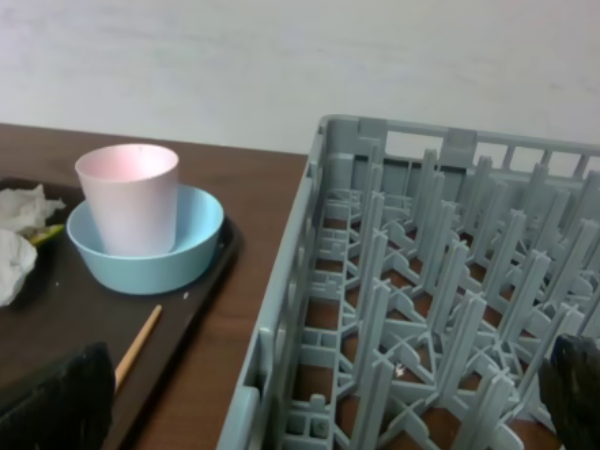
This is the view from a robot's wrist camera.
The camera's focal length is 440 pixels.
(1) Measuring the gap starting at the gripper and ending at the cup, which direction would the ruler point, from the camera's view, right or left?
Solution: left
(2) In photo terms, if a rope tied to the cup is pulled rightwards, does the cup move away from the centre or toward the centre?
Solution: toward the centre
